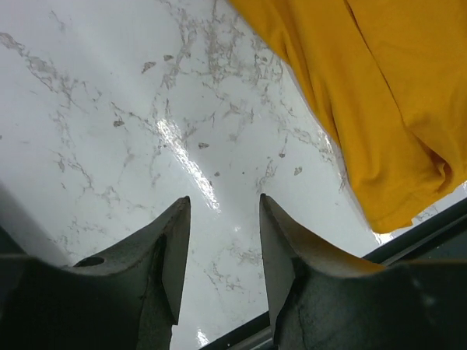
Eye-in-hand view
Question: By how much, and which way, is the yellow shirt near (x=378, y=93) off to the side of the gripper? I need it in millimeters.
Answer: 153 mm right

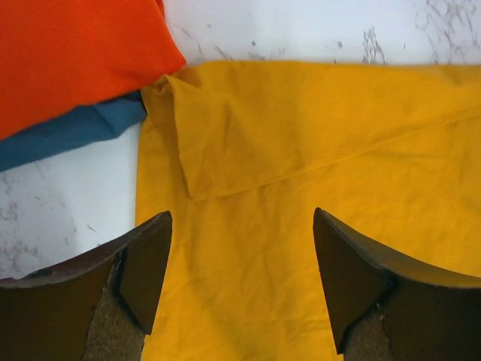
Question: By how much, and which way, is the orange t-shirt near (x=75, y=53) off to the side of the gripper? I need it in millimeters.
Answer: 101 mm left

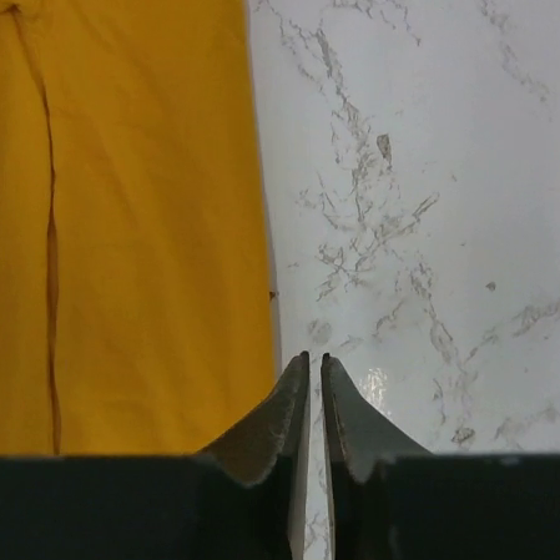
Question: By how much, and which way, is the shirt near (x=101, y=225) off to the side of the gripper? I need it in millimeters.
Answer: 110 mm left

